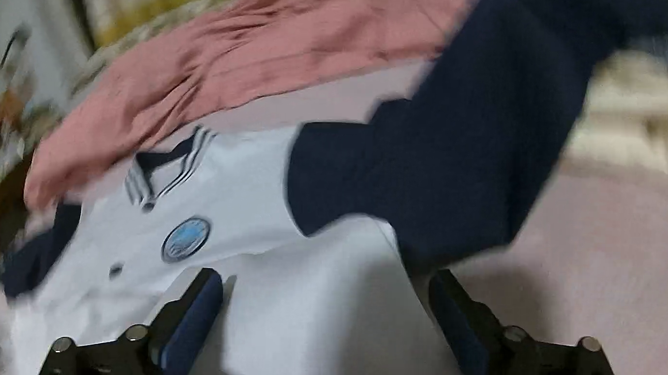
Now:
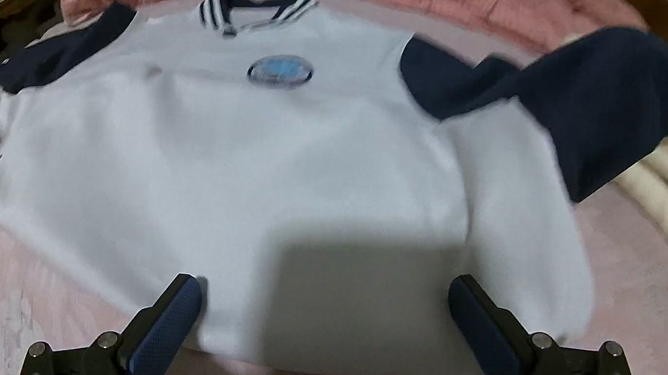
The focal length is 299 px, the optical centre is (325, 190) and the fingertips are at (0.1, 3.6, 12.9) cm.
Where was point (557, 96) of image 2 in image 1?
[444, 115]
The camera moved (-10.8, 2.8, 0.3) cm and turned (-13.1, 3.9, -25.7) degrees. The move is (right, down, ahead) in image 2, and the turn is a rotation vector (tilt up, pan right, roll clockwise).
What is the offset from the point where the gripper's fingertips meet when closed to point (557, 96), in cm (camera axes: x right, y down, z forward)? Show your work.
In image 1: (444, 115)
Lens distortion: too large to triangulate
Depth by eye ≈ 19.4 cm
Right of the camera ≈ 20.5 cm
Down from the camera ≈ -8.3 cm
From the fingertips = (right, down, depth) − fingertips = (20.5, -8.3, 19.4) − (0.1, 3.6, 12.9) = (20.4, -11.9, 6.5) cm
Would the fingertips close on that exact spot? no
